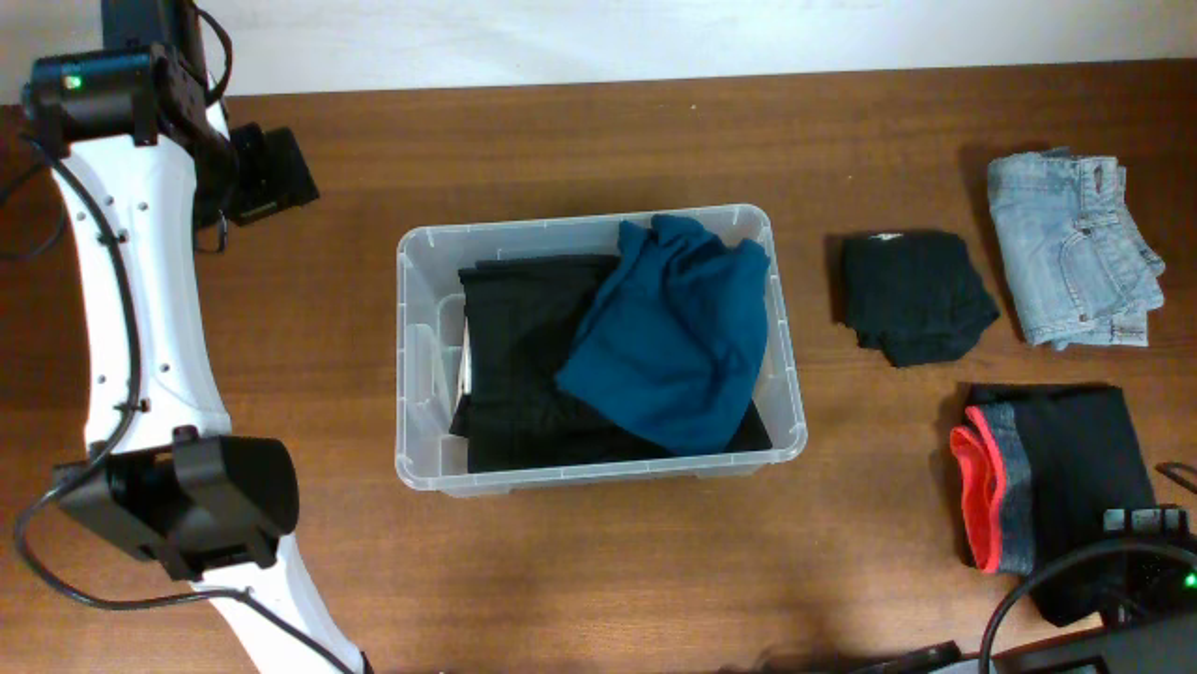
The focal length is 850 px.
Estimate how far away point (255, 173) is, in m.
0.672
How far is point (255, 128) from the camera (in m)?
0.678
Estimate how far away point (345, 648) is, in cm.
67.9
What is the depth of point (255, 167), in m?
0.673
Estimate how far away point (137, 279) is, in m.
0.475
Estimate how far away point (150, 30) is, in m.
0.554
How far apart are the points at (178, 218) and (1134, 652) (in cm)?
57.8
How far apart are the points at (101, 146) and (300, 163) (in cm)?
22.1
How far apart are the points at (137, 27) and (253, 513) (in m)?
0.324
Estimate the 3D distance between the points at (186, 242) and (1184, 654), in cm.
59.3
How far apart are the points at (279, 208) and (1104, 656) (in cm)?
63.5
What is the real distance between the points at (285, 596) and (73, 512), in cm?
16.1
